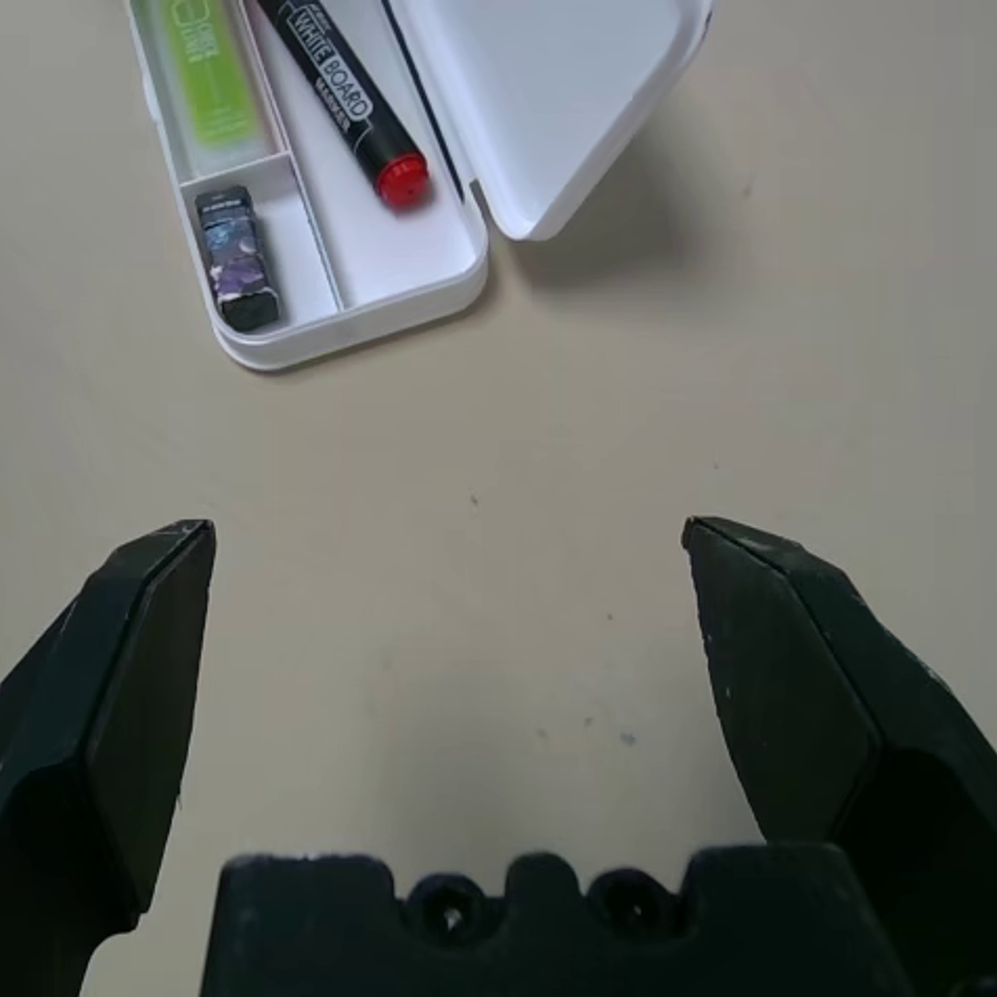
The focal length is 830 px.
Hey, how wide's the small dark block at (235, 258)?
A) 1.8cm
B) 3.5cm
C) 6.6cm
A)
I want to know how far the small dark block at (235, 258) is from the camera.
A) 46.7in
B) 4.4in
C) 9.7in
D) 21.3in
C)
